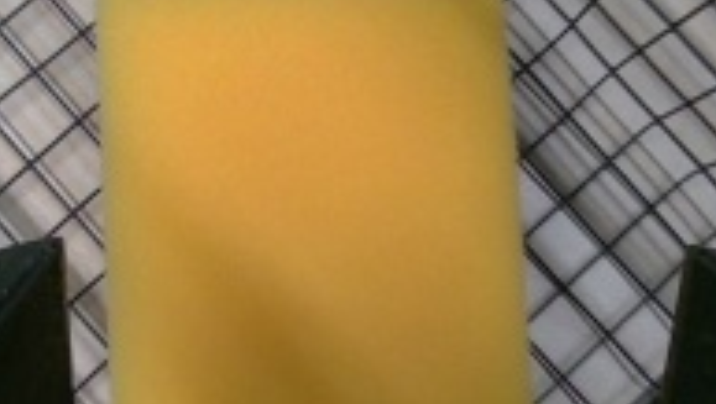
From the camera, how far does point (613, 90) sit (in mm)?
178

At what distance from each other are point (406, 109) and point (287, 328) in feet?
0.135

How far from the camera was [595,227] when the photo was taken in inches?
6.85

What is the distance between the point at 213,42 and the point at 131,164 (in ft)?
0.081

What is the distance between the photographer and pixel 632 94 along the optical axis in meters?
0.175

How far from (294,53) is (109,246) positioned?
44 millimetres

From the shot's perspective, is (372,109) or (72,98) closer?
(372,109)

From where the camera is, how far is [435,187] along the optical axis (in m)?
0.135

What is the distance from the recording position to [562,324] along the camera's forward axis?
0.559ft

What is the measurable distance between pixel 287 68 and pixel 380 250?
3.4 cm

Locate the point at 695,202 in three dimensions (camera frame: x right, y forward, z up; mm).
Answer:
(71, 177, 0)

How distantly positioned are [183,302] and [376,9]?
5.9 centimetres

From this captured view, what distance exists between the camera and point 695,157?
0.176m

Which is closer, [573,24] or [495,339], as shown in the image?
[495,339]

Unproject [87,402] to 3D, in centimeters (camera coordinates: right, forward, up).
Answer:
(-5.4, 15.7, -4.0)

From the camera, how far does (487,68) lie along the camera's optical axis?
0.456 feet

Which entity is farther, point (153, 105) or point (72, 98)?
point (72, 98)

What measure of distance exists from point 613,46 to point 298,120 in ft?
0.264

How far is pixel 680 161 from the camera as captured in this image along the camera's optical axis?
0.177 meters

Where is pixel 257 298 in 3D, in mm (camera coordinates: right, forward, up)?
(-16, 130, -16)

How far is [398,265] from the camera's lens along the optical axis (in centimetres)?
13.3
